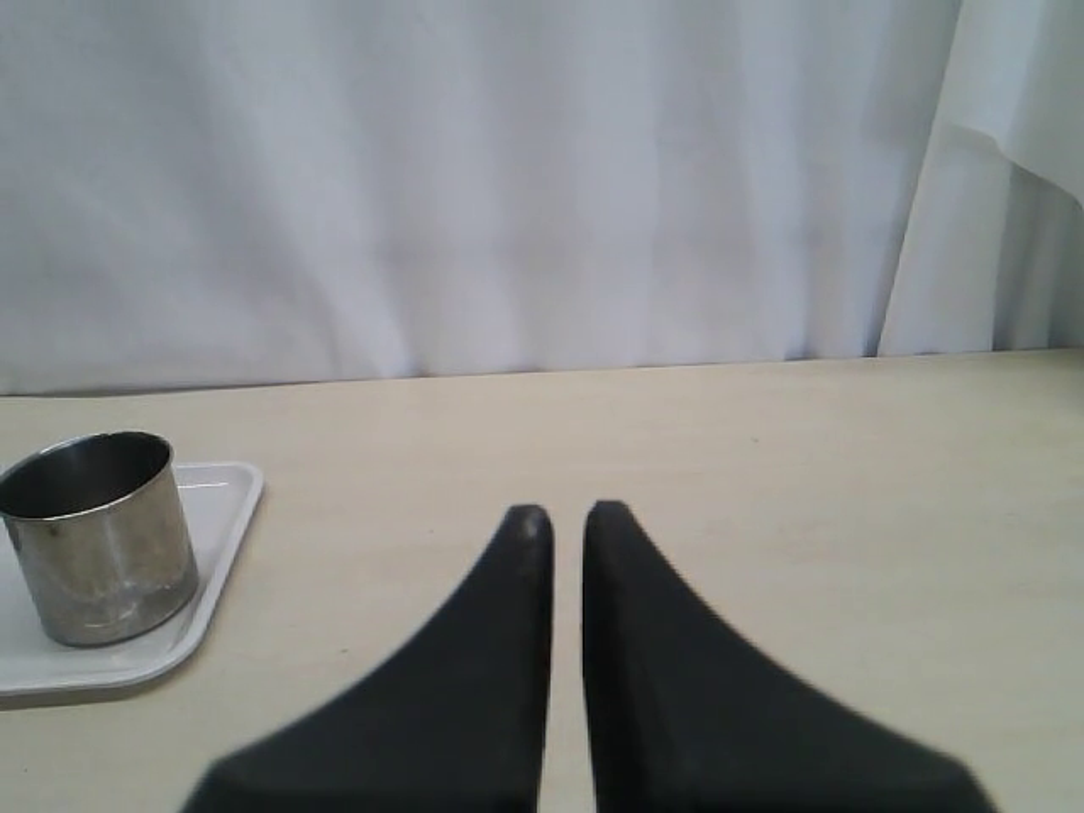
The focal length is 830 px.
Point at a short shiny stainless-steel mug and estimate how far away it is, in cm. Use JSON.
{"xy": [92, 512], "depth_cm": 39.7}
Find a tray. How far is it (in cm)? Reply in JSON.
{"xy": [43, 673], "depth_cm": 40.9}
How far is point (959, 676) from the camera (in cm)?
39.2
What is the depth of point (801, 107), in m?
0.644
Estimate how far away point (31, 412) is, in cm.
68.0
